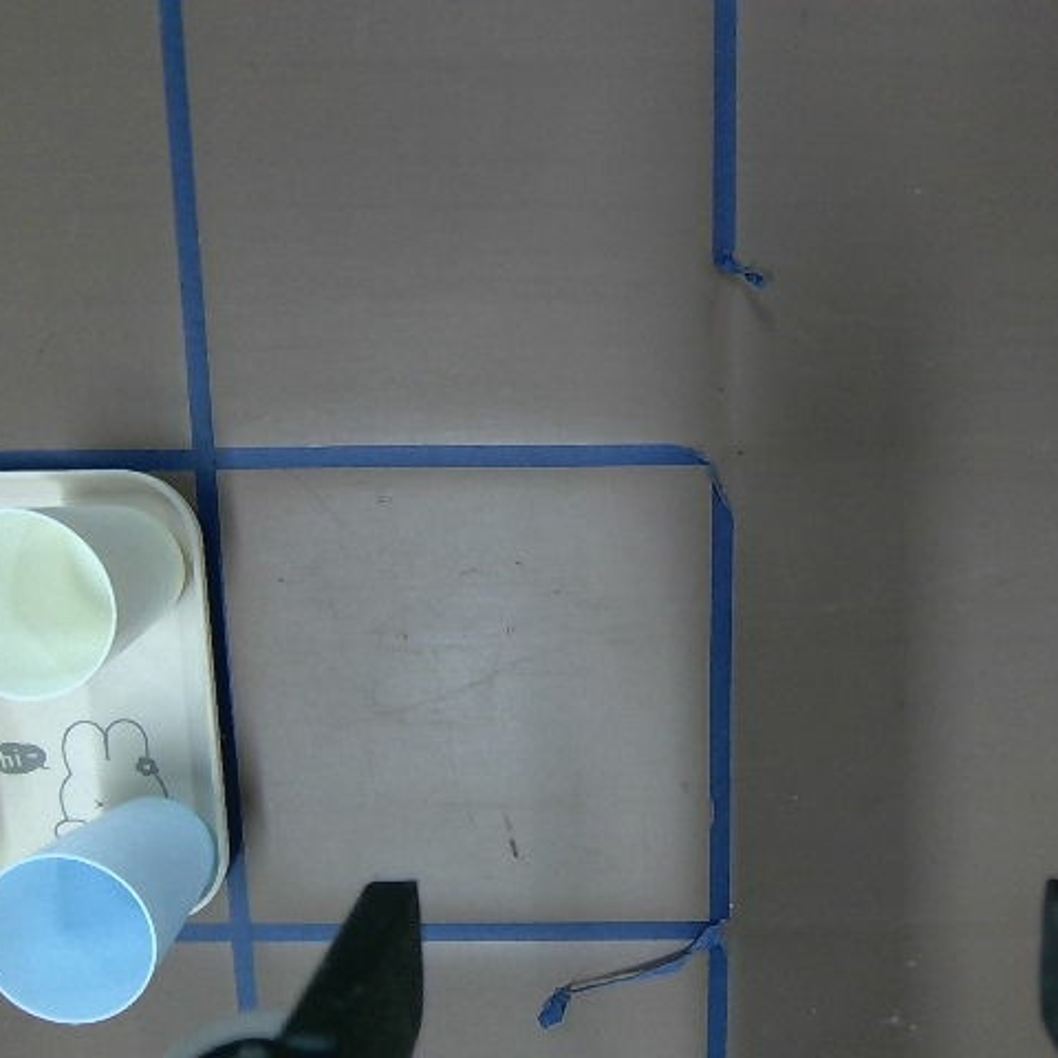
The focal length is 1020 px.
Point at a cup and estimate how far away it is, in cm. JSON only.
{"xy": [76, 924], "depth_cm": 46.7}
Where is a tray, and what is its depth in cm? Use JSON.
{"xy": [36, 765], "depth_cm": 49.7}
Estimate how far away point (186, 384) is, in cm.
46.7
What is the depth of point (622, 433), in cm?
47.0
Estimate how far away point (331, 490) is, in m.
0.47
